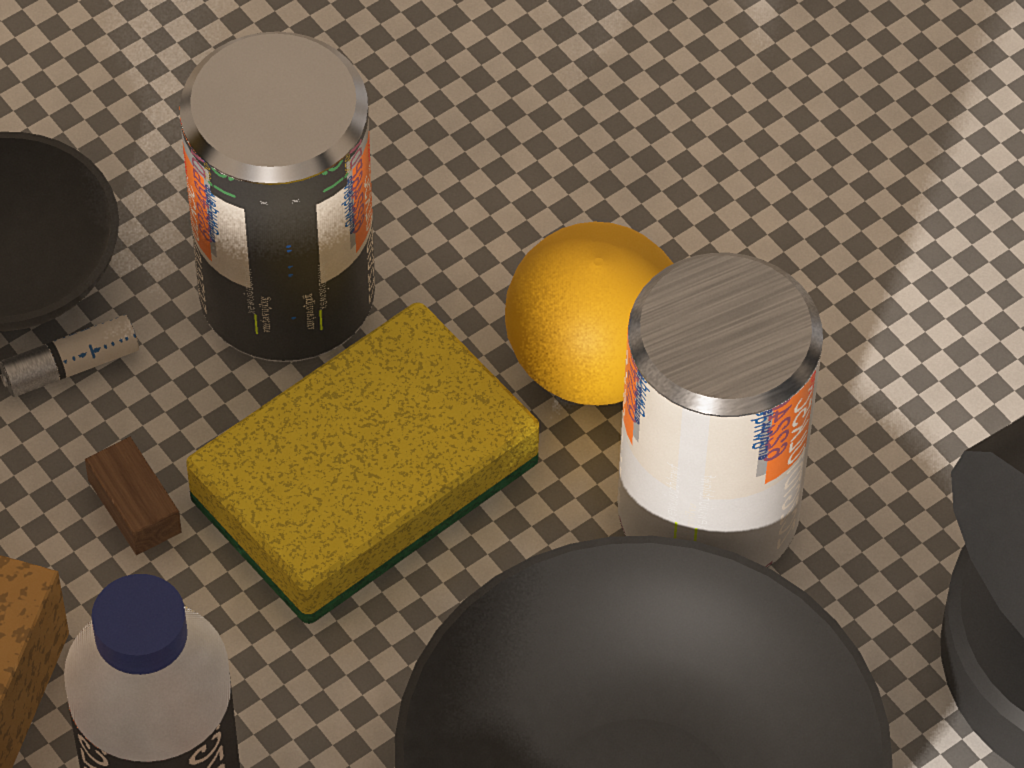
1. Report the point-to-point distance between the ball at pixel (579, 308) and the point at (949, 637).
18 centimetres
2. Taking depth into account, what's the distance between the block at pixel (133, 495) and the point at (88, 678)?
14 centimetres
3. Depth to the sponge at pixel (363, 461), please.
142 centimetres
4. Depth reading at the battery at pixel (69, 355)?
146 centimetres
